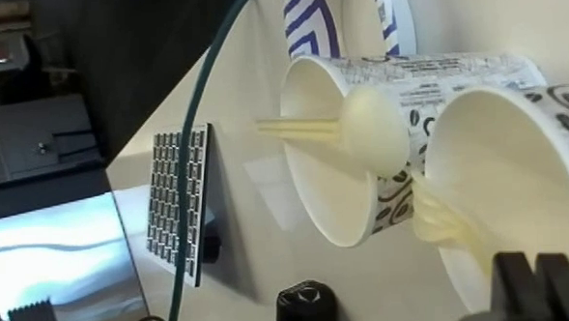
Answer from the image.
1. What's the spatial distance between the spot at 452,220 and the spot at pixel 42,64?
744.0 cm
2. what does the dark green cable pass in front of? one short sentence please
the cable passes in front of a flat board covered in rows of small dark squares, like a keyboard.
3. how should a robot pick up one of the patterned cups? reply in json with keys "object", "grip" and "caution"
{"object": "patterned cup", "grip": "pinch the side wall or rim gently", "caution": "don't squeeze hard, the thin wall could crumple"}
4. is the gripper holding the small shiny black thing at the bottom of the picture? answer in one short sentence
no, the gripper's dark fingers are off to the right and not touching it.
